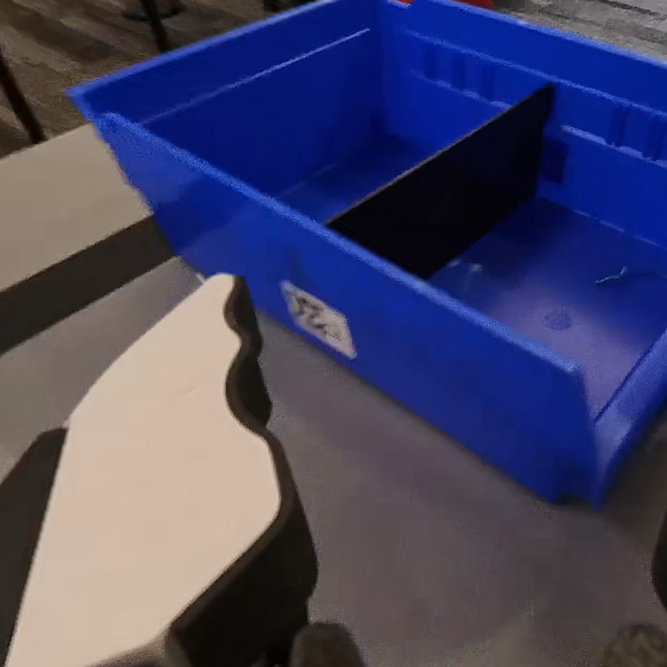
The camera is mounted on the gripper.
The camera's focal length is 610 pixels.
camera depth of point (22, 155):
49.9 centimetres
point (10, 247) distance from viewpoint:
42.3 centimetres
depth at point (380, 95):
44.0 centimetres
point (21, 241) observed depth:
42.5 centimetres
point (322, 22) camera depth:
38.4 centimetres
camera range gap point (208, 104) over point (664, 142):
6.5 centimetres
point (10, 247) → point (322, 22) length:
23.2 centimetres
